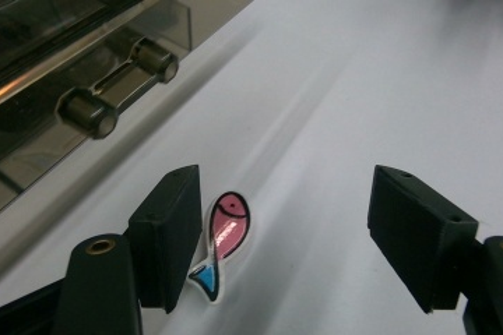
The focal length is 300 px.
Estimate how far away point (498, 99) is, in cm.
22.1
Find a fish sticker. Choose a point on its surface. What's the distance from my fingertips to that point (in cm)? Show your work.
Where the fingertips would meet: at (287, 185), depth ≈ 11.2 cm
Fish sticker: at (229, 219), depth ≈ 14.7 cm
Ahead = object depth - fingertip depth = 14.7 - 11.2 = 3.5 cm
Right of the fingertips ≈ -2.5 cm
Down from the fingertips ≈ 1.9 cm
Total distance = √(ahead² + right² + down²) = √(3.5² + (-2.5)² + 1.9²) = 4.7 cm
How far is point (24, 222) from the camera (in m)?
0.141
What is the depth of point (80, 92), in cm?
7.5
